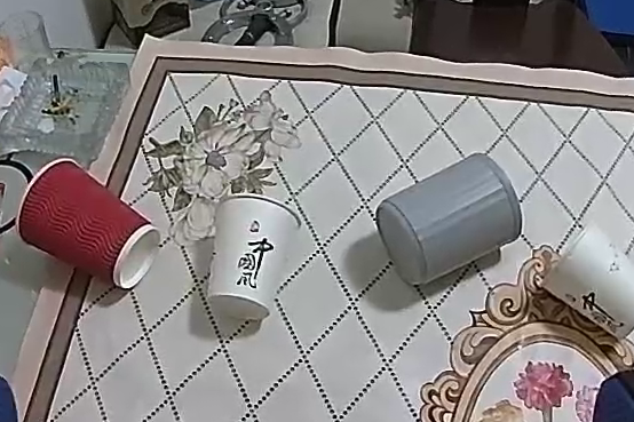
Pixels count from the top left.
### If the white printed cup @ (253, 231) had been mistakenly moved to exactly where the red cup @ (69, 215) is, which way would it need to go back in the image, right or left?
Right.

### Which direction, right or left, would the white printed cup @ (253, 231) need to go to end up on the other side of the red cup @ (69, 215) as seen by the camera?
Left.

